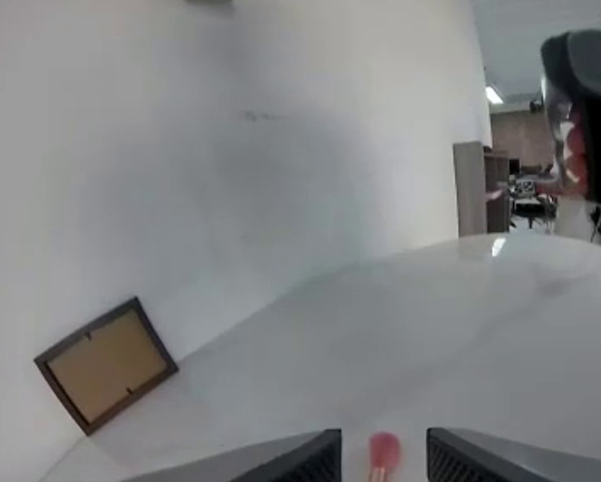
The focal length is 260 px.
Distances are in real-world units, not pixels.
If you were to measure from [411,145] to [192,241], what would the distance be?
717 millimetres

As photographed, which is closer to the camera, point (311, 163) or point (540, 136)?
point (311, 163)

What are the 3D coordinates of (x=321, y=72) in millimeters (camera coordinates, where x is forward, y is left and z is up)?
(575, -26, 389)

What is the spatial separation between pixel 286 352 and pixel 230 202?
25.8 centimetres

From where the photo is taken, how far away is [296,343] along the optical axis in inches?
13.41

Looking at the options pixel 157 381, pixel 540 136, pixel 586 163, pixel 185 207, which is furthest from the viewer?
pixel 540 136

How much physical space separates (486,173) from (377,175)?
0.677 m

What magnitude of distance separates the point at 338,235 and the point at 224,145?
0.288 metres

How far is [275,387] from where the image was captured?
0.884 feet

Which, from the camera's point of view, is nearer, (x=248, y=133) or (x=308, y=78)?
(x=248, y=133)

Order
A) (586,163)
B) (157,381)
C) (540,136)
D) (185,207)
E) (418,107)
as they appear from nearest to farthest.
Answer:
1. (586,163)
2. (157,381)
3. (185,207)
4. (418,107)
5. (540,136)

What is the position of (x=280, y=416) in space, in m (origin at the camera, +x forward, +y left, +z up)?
(0.226, 0.030, -0.172)

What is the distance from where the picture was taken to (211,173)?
1.424 ft

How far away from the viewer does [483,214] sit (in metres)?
0.931

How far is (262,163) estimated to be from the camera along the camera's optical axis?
19.17 inches

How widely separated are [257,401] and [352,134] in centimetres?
59.9

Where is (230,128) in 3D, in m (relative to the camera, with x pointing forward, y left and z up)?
(0.454, 0.123, 0.191)

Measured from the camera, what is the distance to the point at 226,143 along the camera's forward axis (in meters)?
0.450

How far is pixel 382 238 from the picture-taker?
0.672 m

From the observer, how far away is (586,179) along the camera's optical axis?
0.276 ft

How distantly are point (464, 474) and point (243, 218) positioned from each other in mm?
453

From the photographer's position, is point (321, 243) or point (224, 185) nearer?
point (224, 185)

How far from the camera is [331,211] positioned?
22.58 inches
